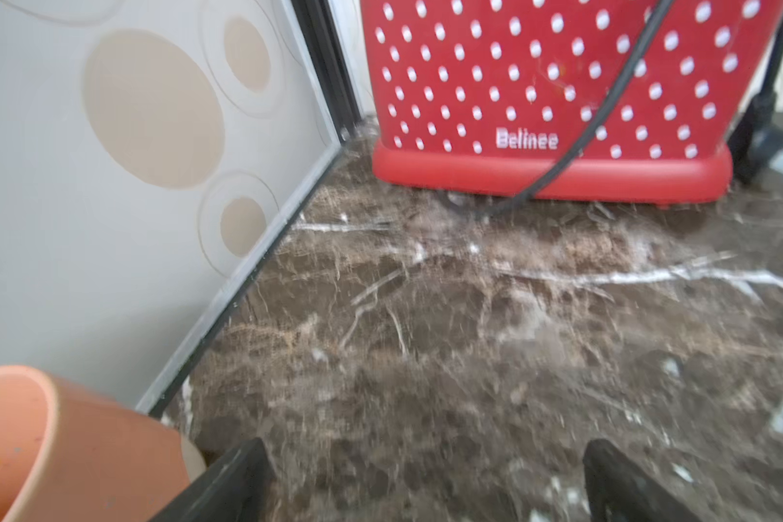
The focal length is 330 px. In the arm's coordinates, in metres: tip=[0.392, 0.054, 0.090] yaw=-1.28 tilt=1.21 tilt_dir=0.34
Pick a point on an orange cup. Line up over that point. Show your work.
Orange cup: at (60, 460)
Going straight down, the gripper lands at: (448, 506)
Gap right in the picture ≈ -0.119 m
Gap up in the picture ≈ 0.002 m
Picture right, in the arm's axes = (cos(yaw), sin(yaw)) = (cos(-1.28), sin(-1.28)) = (0.287, -0.958)
Picture up, in the arm's axes = (-sin(yaw), cos(yaw)) = (0.958, 0.287)
Move = gap right * picture right + gap up * picture up = -0.119 * (0.287, -0.958) + 0.002 * (0.958, 0.287) = (-0.032, 0.115) m
New position = tip + move = (0.392, 0.054) + (-0.032, 0.115) = (0.360, 0.169) m
Distance to move = sqrt((-0.032)^2 + 0.115^2) = 0.119 m
Already lined up (within 0.02 m)? 0.119 >= 0.02, so no
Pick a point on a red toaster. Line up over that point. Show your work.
Red toaster: at (541, 82)
Going straight down, the gripper lands at: (448, 506)
Gap right in the picture ≈ 0.080 m
Gap up in the picture ≈ 0.200 m
Picture right, in the arm's axes = (cos(yaw), sin(yaw)) = (cos(-1.28), sin(-1.28)) = (0.287, -0.958)
Picture up, in the arm's axes = (-sin(yaw), cos(yaw)) = (0.958, 0.287)
Move = gap right * picture right + gap up * picture up = 0.080 * (0.287, -0.958) + 0.200 * (0.958, 0.287) = (0.215, -0.019) m
New position = tip + move = (0.392, 0.054) + (0.215, -0.019) = (0.607, 0.035) m
Distance to move = sqrt(0.215^2 + (-0.019)^2) = 0.216 m
Already lined up (within 0.02 m)? 0.216 >= 0.02, so no
